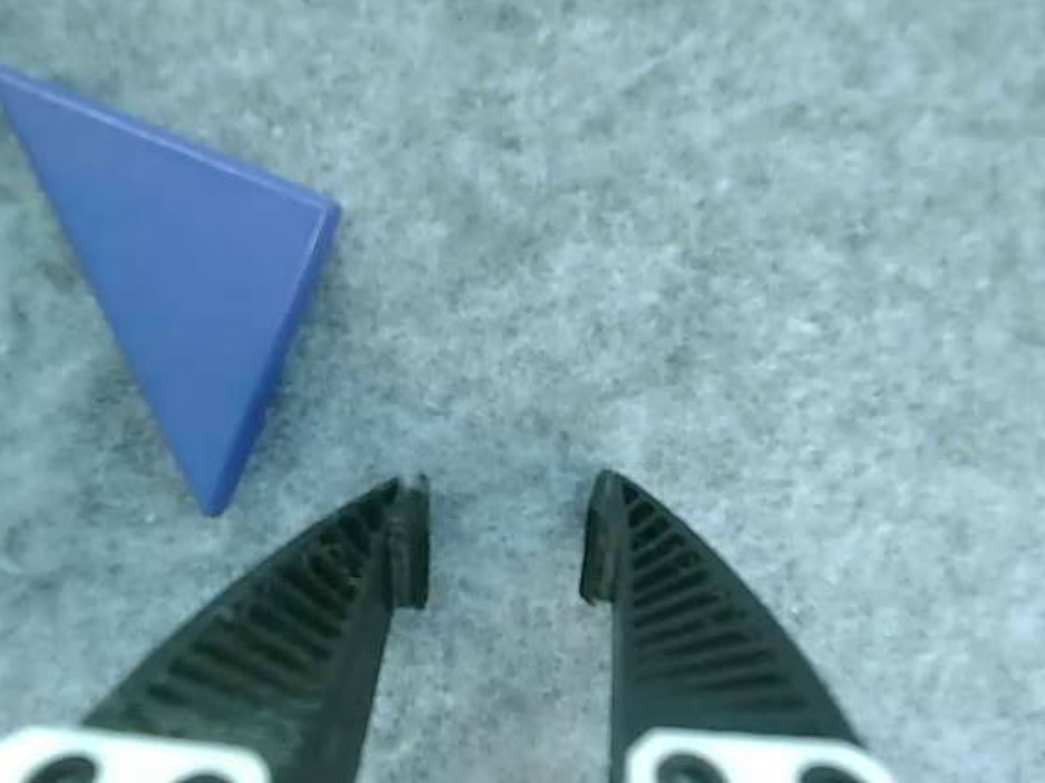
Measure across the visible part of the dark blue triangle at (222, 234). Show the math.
Actual span ≈ 3.0 cm
Opposite edges: (96, 297), (308, 192)
Apparent span = sqrt((308 - 96)^2 + (297 - 192)^2) = 237 px
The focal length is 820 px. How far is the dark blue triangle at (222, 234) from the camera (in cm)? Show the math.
Depth = focal length * actual span / apparent span = 820 * 3.0 / 237 = 10.4 cm
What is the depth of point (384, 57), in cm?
11.3
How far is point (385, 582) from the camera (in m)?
0.103
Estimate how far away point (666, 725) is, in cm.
7.7
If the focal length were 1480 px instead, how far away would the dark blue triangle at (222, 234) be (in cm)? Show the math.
Depth = focal length * actual span / apparent span = 1480 * 3.0 / 237 = 18.7 cm
